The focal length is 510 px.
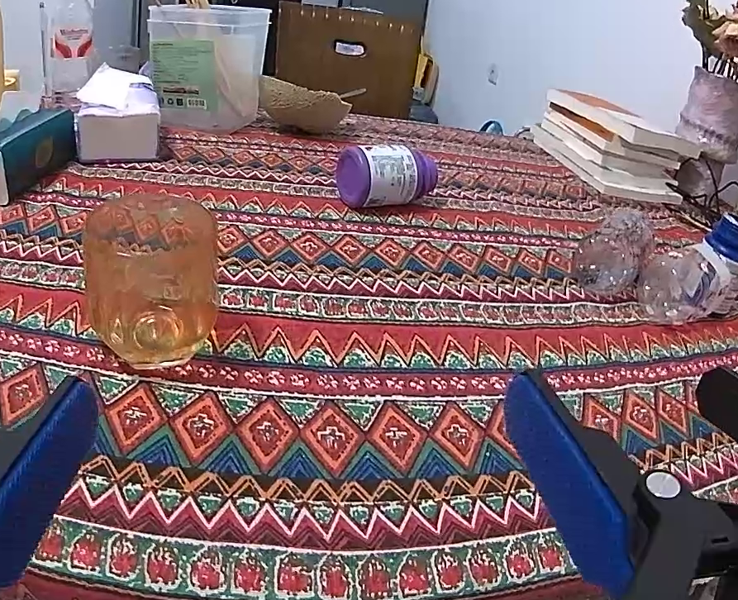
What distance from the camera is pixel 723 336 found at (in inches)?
16.51

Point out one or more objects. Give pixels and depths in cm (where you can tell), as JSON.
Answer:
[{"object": "clear tub", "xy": [207, 64]}, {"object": "worktop", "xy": [304, 474], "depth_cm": 24.5}, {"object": "teal tissue box", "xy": [11, 156], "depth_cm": 38.4}]

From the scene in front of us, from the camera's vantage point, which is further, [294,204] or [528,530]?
[294,204]

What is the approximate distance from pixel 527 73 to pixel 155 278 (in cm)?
183.1

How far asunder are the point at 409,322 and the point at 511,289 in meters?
0.117

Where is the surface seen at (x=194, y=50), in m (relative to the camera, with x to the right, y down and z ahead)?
(-0.226, -0.328, 0.585)

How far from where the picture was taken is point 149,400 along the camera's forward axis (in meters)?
0.262

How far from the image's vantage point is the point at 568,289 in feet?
1.471

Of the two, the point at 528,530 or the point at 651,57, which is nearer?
the point at 528,530

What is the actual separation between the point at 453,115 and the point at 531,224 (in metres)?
2.142

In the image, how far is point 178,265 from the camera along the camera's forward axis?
252 millimetres

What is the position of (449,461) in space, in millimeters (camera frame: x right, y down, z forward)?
(45, 89, 268)

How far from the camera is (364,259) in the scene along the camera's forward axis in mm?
435

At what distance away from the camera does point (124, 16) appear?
271.8cm

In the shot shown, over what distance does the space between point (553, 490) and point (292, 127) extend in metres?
0.713

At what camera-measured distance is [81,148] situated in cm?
49.1

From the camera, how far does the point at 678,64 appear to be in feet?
3.129

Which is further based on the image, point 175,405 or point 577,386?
point 577,386
